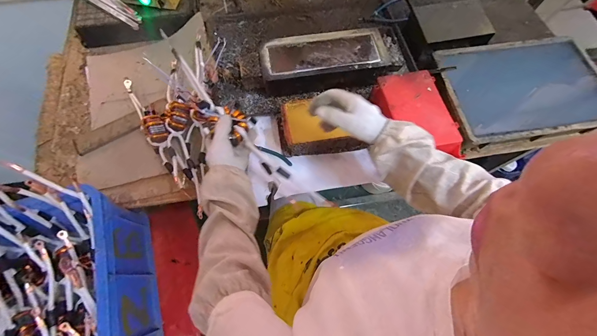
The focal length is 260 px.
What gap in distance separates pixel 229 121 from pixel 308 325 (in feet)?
1.307

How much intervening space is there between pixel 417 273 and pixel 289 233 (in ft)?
1.393

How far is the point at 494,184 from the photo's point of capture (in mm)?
385

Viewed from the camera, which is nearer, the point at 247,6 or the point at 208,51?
the point at 208,51

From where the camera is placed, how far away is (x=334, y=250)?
527 millimetres

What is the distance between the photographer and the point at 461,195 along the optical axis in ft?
1.295

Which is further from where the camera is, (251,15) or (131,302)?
(251,15)

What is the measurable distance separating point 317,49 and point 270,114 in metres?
0.218

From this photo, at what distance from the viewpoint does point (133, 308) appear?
529 millimetres

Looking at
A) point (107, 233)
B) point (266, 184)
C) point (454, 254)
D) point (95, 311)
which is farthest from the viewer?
point (266, 184)

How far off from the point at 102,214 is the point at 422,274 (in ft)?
1.881

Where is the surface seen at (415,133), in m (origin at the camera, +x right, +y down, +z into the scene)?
(0.188, -0.055, 0.412)

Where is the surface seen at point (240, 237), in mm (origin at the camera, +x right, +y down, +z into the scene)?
(-87, 104, 384)

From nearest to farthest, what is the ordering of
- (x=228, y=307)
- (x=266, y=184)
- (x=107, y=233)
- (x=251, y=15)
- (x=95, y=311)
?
1. (x=228, y=307)
2. (x=95, y=311)
3. (x=107, y=233)
4. (x=266, y=184)
5. (x=251, y=15)

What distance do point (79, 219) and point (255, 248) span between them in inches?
16.29

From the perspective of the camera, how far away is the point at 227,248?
366mm

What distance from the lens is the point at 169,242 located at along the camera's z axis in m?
0.662

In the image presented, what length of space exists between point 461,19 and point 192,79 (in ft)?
2.609

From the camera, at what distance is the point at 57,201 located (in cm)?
49.3

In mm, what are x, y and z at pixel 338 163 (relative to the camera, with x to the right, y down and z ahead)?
(104, -11, 668)

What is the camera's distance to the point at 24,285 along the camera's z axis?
51.9 centimetres

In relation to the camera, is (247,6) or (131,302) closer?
(131,302)

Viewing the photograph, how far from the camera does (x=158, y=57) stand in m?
0.831
